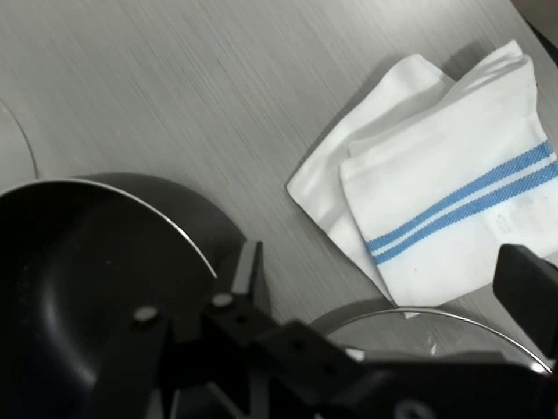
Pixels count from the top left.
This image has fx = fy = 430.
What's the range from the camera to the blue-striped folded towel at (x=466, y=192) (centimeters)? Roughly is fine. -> 31cm.
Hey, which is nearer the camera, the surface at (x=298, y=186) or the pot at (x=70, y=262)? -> The surface at (x=298, y=186).
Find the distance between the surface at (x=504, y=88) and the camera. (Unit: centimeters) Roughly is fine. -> 28cm.
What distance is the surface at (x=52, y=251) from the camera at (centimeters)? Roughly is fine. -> 41cm.
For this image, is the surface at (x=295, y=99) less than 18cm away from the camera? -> No.
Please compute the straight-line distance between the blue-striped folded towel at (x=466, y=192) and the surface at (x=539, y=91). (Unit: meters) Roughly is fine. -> 0.09m.
